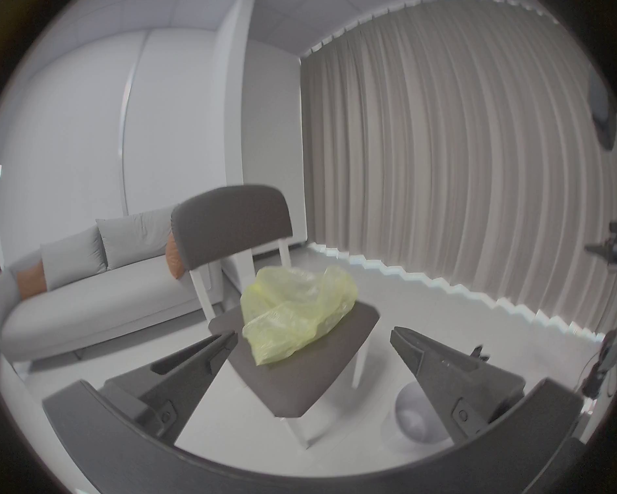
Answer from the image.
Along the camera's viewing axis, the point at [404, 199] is one hundred thirty-seven centimetres out.
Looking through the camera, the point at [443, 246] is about one hundred seventeen centimetres away.
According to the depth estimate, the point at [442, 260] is one hundred twenty-one centimetres from the camera.
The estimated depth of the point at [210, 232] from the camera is forty-two centimetres.
